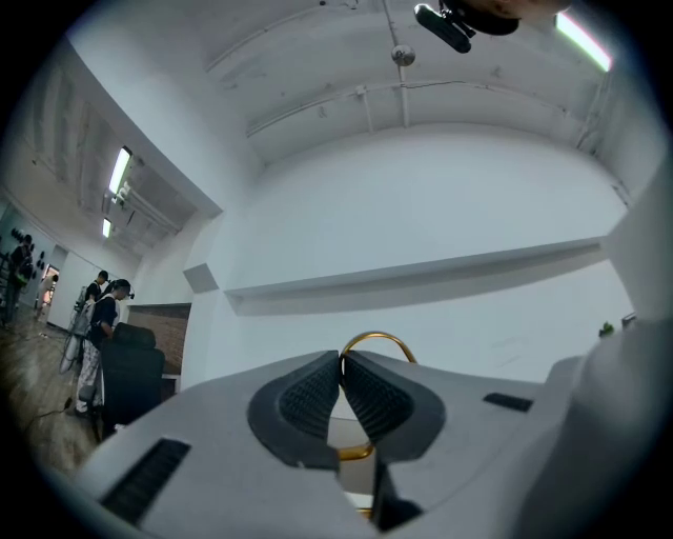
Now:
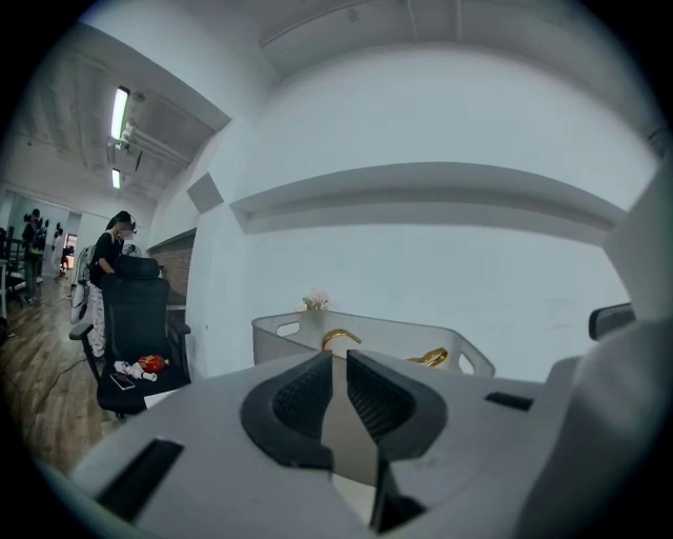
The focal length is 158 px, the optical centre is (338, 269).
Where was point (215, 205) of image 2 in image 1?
[210, 290]
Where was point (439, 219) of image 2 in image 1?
[390, 303]
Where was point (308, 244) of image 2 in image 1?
[293, 329]
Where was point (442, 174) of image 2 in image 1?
[387, 272]
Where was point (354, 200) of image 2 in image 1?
[327, 293]
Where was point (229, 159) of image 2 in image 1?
[223, 250]
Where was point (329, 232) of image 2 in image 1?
[309, 319]
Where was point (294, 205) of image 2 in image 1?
[280, 295]
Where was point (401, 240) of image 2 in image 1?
[364, 323]
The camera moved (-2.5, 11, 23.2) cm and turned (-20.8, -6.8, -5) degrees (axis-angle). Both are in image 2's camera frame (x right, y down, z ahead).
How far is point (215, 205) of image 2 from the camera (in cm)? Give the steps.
In image 1: (210, 290)
Lens distortion: too large to triangulate
Depth by eye ≈ 83.6 cm
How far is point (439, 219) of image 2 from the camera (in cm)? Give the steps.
In image 1: (390, 303)
Lens distortion: too large to triangulate
Depth by eye ≈ 52.4 cm
